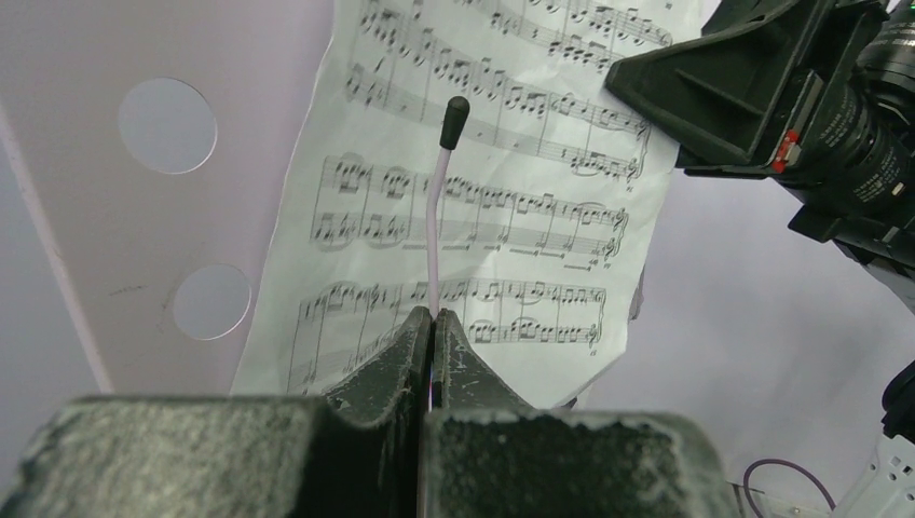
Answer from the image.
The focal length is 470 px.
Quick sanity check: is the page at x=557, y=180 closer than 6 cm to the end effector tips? no
